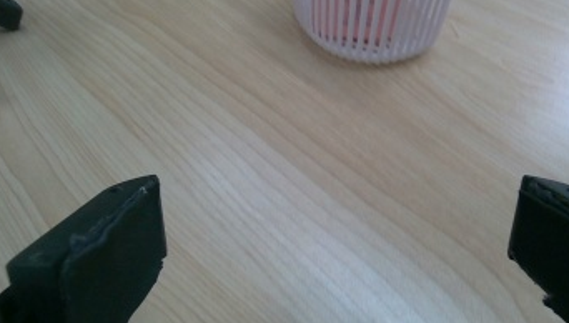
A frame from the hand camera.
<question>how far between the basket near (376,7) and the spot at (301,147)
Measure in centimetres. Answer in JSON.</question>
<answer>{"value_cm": 9.4}</answer>
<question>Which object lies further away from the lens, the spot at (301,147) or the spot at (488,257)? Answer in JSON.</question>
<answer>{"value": "spot at (301,147)"}</answer>
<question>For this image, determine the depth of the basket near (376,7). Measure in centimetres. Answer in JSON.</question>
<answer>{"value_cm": 21.3}</answer>
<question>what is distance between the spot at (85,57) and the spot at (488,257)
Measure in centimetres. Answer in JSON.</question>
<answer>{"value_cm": 30.4}</answer>
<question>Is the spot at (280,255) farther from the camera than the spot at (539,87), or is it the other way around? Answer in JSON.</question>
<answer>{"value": "spot at (539,87)"}</answer>
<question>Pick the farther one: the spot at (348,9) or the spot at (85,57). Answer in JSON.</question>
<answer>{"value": "spot at (85,57)"}</answer>
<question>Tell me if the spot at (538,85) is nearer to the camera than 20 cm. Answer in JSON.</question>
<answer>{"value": false}</answer>
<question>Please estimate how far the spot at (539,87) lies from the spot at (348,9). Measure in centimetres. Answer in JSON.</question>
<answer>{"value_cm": 14.3}</answer>
